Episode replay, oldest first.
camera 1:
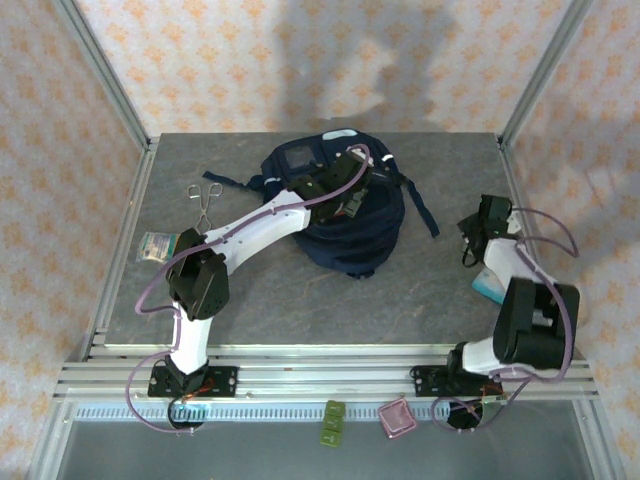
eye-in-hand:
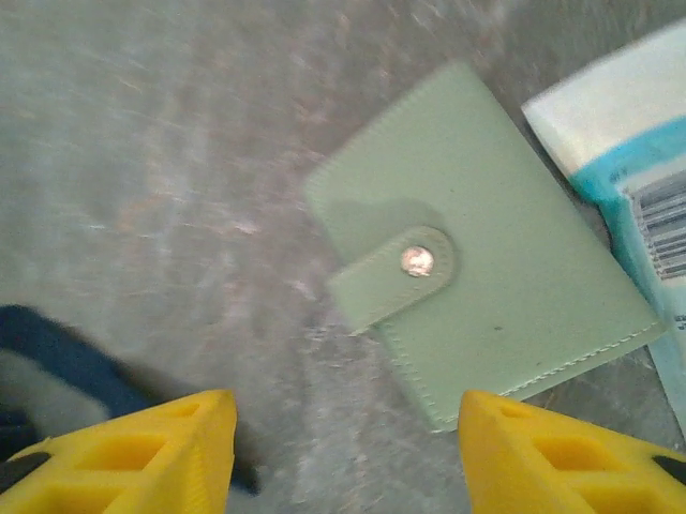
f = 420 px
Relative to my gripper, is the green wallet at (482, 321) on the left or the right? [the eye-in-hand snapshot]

Right

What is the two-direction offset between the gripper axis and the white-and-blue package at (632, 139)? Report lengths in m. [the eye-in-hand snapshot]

Right by 0.082 meters; up by 0.050 meters

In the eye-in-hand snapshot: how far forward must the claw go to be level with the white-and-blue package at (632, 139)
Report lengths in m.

About 0.053 meters

